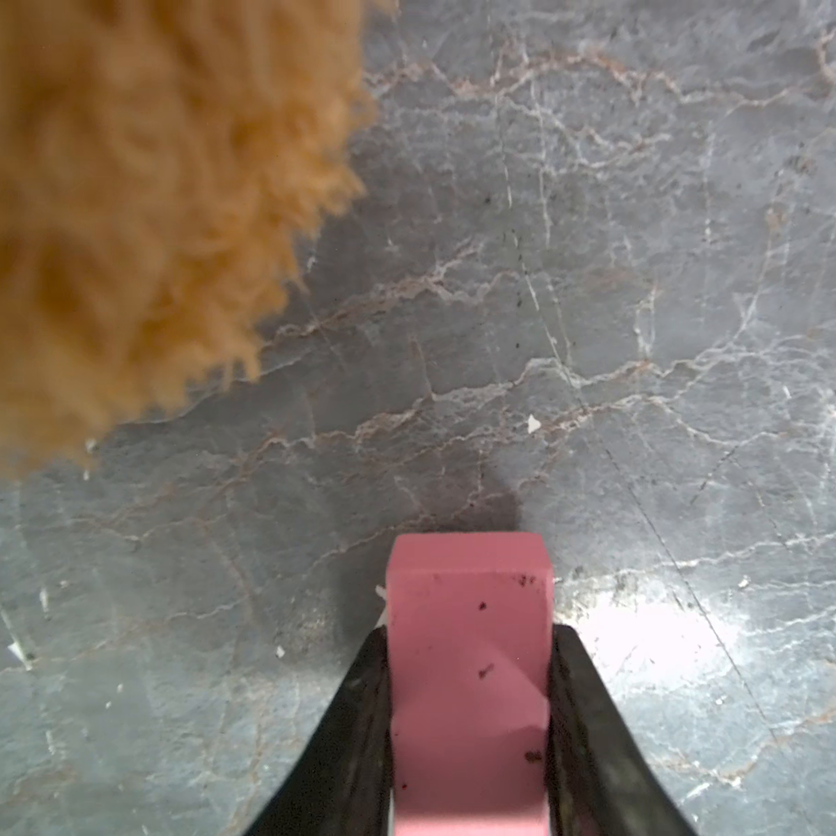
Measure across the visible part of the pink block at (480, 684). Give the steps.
Real size ≈ 2.7 cm
Endpoints: (391, 684), (546, 684)
Size in pixels = 546 − 391 = 155 px
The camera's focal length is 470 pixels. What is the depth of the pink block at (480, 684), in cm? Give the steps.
Distance = focal length × real size / size in pixels = 470 × 2.7 / 155 = 8.2 cm
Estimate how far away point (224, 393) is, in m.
0.090
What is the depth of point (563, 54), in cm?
8.4
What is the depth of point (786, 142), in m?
0.089
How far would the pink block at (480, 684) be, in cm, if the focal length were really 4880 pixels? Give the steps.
Distance = focal length × real size / size in pixels = 4880 × 2.7 / 155 = 85.0 cm
